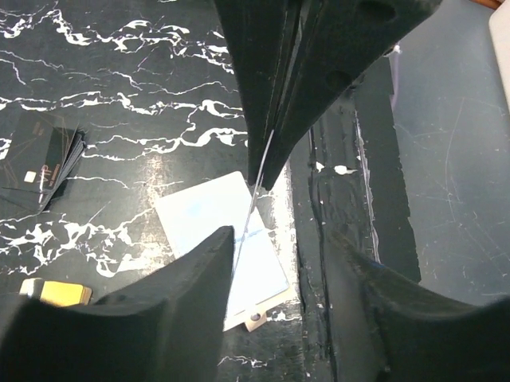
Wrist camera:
Ignore everything else; how wide is the black card seen at [29, 173]? Roughly 0.057 meters.
Compute the depth of the black card seen at [29, 173] in camera coordinates. 0.355 meters.
Sanity check: how long is the black card seen at [29, 173] really? That's around 0.089 meters.
